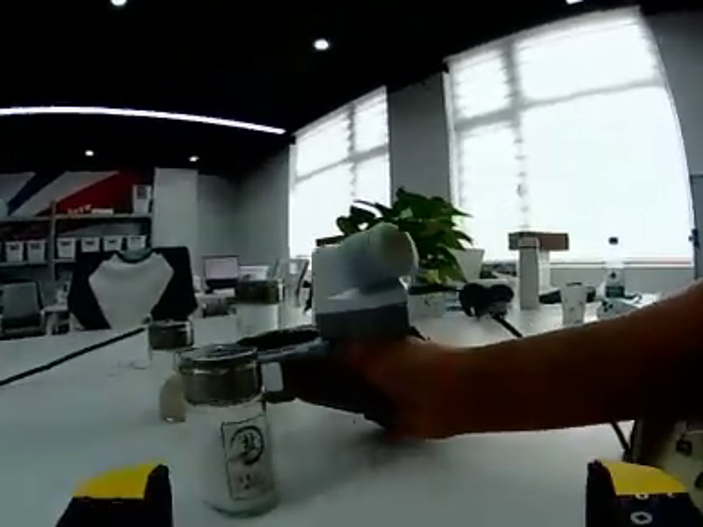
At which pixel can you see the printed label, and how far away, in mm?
(232, 431), 164 mm

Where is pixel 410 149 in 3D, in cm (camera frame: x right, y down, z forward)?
(48.3, -97.3, 310.6)

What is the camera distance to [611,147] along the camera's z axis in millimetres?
1891

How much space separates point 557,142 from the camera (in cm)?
218.7

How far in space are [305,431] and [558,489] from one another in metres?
0.20

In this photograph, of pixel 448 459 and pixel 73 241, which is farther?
pixel 73 241

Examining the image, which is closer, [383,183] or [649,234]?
[649,234]

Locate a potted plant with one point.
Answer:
(406, 223)

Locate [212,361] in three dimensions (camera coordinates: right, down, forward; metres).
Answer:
(-0.066, 0.044, 0.167)

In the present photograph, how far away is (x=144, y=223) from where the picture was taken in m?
4.58

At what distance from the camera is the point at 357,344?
249 mm

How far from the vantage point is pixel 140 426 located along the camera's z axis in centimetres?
28.3

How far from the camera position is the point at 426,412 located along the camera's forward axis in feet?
0.74

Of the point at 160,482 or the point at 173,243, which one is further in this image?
the point at 173,243

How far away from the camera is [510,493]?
17.0cm

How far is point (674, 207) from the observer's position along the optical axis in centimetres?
158.1

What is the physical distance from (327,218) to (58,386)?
3.71 meters

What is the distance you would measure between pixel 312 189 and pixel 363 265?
4114mm

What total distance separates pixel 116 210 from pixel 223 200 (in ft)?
5.40
